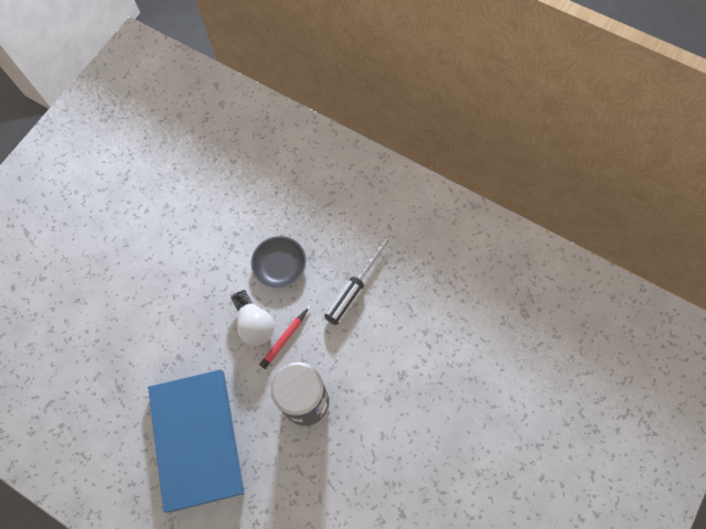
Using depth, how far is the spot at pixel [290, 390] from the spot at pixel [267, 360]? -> about 5.4 in
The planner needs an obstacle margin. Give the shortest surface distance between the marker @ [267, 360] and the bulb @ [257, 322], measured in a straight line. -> about 0.4 in
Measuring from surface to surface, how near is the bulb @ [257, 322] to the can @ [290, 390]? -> about 2.6 in
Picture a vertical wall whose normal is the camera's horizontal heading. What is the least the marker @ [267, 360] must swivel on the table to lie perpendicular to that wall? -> about 41°
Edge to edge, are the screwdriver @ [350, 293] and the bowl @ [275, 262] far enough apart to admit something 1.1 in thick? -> yes
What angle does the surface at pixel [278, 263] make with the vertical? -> about 90°
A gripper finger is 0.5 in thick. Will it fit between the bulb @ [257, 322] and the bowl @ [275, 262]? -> yes
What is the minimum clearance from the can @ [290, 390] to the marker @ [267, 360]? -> about 1.7 in
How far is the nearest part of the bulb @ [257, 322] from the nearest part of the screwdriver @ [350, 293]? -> about 2.9 in
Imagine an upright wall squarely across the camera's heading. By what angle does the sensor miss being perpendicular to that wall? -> about 20°
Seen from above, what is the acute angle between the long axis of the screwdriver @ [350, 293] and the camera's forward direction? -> about 38°
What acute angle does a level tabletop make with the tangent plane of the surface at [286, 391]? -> about 0°
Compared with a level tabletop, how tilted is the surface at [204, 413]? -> about 0°
